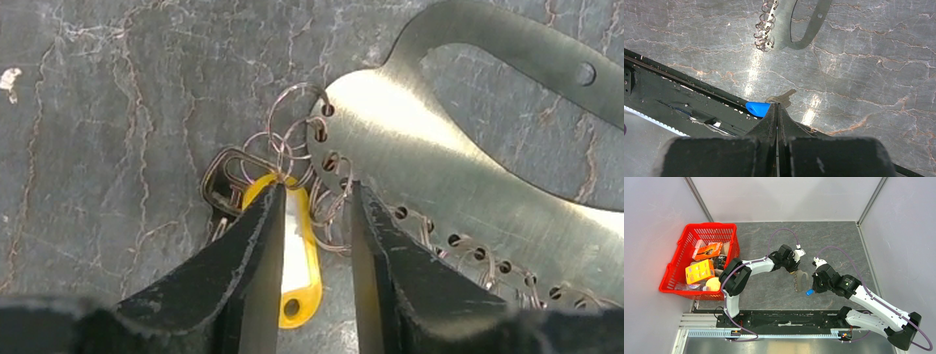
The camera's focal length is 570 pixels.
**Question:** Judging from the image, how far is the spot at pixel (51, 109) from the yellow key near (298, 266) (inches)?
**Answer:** Around 3.6 inches.

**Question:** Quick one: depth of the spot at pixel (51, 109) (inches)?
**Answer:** Around 6.9 inches.

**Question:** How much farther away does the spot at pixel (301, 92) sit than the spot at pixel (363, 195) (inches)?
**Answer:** Around 1.7 inches.

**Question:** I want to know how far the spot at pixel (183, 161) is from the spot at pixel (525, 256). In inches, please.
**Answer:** Around 4.6 inches.

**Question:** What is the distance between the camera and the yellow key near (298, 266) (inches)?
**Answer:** Around 7.2 inches.

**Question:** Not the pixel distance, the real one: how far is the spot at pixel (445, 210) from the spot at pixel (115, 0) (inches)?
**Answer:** Around 5.0 inches.

